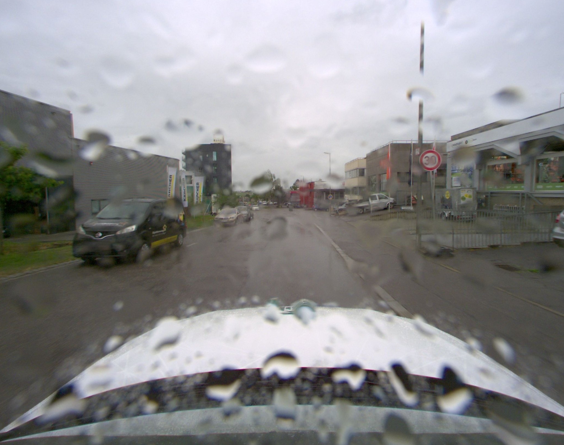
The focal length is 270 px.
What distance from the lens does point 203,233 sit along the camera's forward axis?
15150 millimetres

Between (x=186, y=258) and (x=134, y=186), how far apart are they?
2486 centimetres

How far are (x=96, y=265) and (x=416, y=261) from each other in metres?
8.19

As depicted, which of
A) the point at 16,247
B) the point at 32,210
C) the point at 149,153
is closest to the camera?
the point at 16,247

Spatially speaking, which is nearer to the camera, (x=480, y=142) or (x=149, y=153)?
(x=480, y=142)

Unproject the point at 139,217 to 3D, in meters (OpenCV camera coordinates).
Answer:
(-4.07, -0.14, 7.72)

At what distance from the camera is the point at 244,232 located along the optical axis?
50.8 ft

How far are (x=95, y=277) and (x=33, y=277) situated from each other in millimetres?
1196

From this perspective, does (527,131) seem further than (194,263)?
Yes

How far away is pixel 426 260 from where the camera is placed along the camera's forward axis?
700 cm

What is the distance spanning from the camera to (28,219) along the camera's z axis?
22.4 m

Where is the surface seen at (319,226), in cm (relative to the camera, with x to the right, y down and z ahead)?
(254, 26, 1787)

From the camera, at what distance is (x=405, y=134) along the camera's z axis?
7.52m

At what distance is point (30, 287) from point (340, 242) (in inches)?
349

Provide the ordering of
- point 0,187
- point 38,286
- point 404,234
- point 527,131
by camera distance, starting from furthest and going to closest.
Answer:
point 527,131
point 404,234
point 0,187
point 38,286

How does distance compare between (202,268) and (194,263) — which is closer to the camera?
(202,268)

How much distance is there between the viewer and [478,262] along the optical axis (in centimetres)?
662

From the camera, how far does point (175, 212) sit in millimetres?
9853

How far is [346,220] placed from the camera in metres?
23.2

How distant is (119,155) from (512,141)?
32302mm

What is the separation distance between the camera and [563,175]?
16815 millimetres

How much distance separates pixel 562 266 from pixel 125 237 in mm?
10617

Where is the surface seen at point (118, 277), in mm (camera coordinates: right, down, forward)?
(-3502, 1156, 5874)
